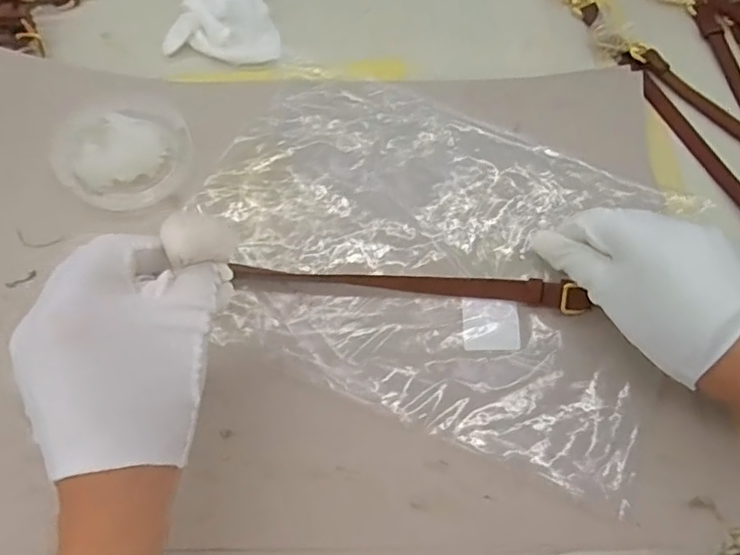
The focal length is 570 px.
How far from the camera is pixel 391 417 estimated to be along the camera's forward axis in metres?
0.372

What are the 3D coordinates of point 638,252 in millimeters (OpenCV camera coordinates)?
(165, -15, 335)

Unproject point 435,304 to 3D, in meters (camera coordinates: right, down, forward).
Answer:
(0.049, 0.020, 0.412)

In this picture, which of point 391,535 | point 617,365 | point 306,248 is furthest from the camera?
point 306,248

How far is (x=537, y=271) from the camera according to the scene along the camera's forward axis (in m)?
0.416

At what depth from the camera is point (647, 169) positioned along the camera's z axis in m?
0.457

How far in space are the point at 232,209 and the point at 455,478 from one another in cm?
26.0

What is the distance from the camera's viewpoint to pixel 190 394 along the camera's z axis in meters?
0.291

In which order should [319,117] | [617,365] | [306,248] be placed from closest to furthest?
[617,365] < [306,248] < [319,117]

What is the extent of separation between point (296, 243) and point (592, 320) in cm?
22.6

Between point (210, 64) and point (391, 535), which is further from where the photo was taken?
point (210, 64)

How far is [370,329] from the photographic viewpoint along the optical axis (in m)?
0.407

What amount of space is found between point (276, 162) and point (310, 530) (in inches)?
11.05

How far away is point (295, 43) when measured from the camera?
51.9cm

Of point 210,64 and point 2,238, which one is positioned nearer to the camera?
point 2,238

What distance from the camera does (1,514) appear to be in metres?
0.377

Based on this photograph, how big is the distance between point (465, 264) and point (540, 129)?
0.474 feet

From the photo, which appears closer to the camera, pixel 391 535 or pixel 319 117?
pixel 391 535

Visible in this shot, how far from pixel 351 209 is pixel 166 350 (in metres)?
0.198

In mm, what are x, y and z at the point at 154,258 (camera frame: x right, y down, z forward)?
(-116, -9, 325)

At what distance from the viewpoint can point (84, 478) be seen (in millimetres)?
265

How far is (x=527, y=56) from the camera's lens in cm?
50.5

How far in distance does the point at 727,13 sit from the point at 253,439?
0.552 m
